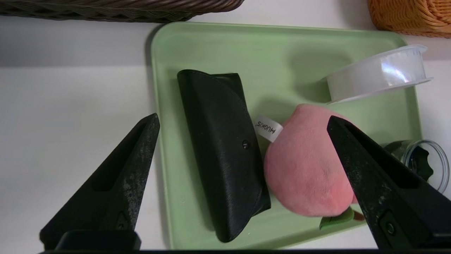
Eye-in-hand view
| true width of the black pouch | 7 cm. |
| the black pouch measured length | 16 cm. |
| camera range to the pink peach | 20 cm. |
| distance from camera to the green tray | 30 cm. |
